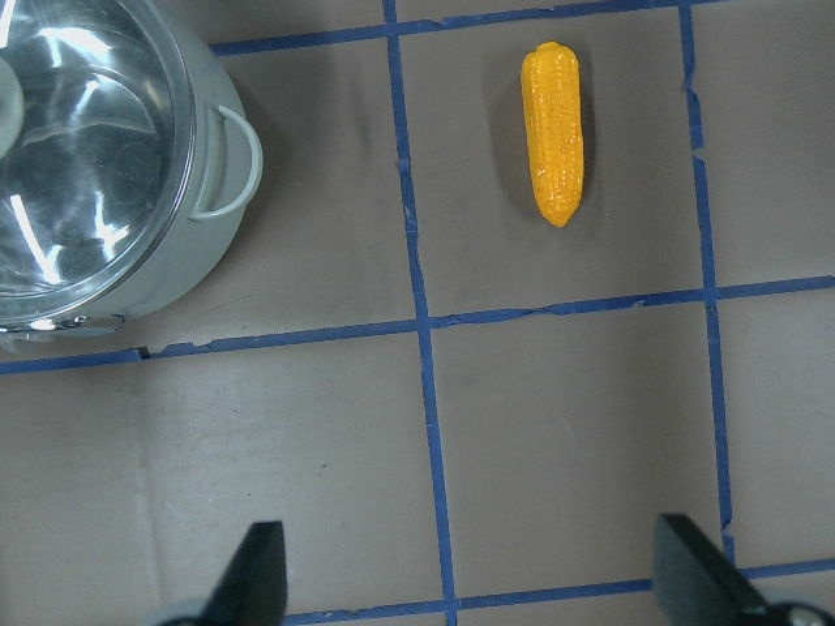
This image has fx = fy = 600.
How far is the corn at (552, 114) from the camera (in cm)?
45.2
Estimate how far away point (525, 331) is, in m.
0.50
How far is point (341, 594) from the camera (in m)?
0.51
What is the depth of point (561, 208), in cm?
46.5
